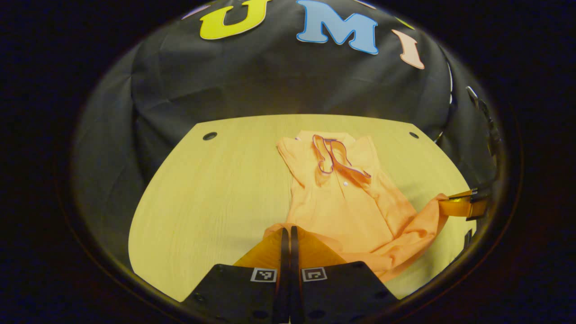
Between the surface at 174,135 and the surface at 246,133, what's the distance?
(A) 90.4 cm
(B) 159.2 cm
(C) 51.3 cm
-> C
i need the depth for the surface at 347,244
(A) 38.1 cm
(B) 80.0 cm
(C) 18.1 cm
-> C
Range to the surface at 174,135?
(A) 577.1 cm
(B) 271.5 cm
(C) 127.7 cm
(D) 60.1 cm
-> D
Along the viewing direction, how far away is the surface at 180,195?
(A) 50.0 cm
(B) 25.4 cm
(C) 98.2 cm
-> B
